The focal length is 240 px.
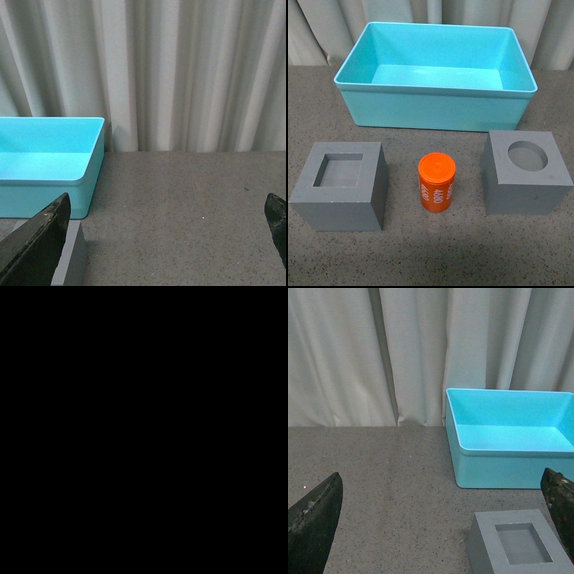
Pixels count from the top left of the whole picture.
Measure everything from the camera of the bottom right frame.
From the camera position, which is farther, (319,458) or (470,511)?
(319,458)

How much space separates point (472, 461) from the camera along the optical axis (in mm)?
402

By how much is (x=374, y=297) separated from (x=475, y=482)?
406mm

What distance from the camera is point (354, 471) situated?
46.8cm

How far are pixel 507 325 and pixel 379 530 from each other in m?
0.47

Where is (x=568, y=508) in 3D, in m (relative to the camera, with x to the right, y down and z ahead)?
(0.049, 0.028, 0.086)

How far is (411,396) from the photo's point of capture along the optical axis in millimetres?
560

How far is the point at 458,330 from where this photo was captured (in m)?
0.49

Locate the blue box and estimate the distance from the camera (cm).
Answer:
(512, 464), 41.1 cm

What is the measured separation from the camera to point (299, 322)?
0.47 m

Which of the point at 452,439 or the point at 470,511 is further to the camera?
the point at 452,439

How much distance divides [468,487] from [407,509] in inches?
4.77

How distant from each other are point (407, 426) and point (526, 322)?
1.182ft

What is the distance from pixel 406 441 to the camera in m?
0.56

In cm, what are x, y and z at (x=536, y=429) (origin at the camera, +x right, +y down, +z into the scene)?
(27.8, -0.5, 64.6)

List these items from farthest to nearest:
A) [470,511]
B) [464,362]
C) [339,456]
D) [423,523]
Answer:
1. [464,362]
2. [339,456]
3. [470,511]
4. [423,523]

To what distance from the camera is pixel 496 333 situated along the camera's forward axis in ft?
1.75

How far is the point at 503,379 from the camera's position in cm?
58.1

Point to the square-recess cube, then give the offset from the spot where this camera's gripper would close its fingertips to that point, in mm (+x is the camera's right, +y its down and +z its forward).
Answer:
(521, 547), offset (105, 122, 190)
